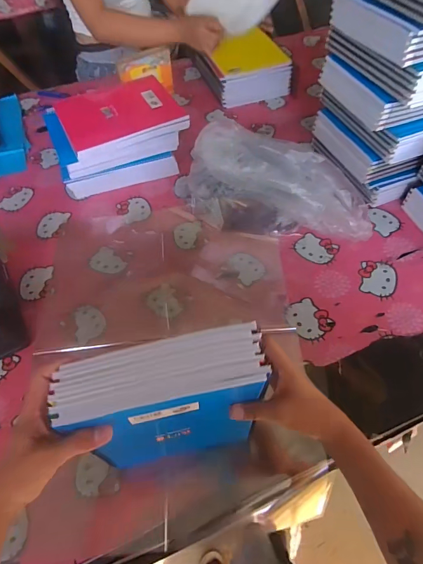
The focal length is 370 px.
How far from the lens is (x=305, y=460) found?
63.8 cm

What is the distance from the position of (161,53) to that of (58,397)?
1.034 metres

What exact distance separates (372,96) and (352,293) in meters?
0.363

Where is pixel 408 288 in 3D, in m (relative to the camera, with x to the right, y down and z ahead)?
(0.377, 0.013, 0.704)

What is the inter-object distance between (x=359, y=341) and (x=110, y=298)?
0.466 meters

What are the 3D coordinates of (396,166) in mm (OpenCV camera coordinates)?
(375, -235, 743)

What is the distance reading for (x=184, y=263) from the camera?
0.749 metres

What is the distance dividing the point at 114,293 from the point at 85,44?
2.992ft

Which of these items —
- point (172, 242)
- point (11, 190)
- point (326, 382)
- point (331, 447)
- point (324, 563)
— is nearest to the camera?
point (331, 447)

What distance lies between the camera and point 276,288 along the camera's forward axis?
70.7 centimetres

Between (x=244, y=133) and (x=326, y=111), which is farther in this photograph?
(x=326, y=111)

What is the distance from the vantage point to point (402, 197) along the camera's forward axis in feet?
2.656

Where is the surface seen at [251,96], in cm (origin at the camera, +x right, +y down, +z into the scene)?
(11.8, -54.3, 107.3)

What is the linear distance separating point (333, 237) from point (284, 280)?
0.512 feet

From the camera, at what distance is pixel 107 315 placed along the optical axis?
69.0 centimetres

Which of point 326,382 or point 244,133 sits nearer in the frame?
point 326,382

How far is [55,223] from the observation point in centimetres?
82.7

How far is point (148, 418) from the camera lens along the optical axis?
0.374 metres

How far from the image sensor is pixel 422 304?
2.236 ft

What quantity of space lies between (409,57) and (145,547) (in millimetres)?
820

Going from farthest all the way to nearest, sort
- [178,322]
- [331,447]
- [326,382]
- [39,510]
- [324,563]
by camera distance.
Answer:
[324,563] > [178,322] > [326,382] > [39,510] > [331,447]

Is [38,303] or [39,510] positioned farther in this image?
[38,303]

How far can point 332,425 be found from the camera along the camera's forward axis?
401mm
